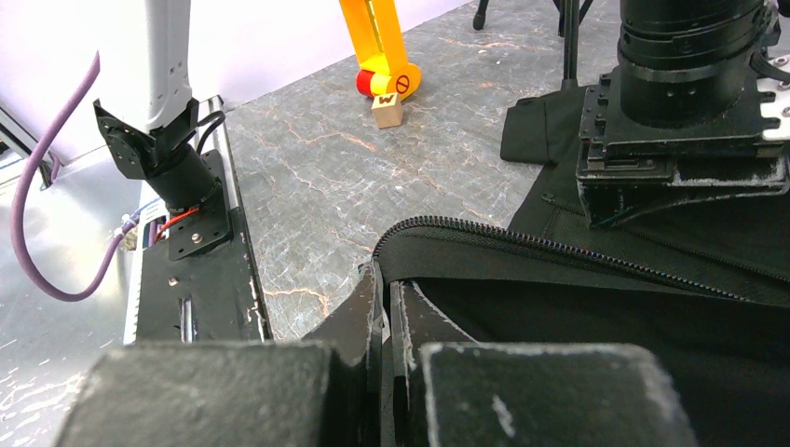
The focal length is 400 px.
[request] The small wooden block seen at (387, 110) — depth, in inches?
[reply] About 19 in from the camera.
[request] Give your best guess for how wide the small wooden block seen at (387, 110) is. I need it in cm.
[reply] 4 cm
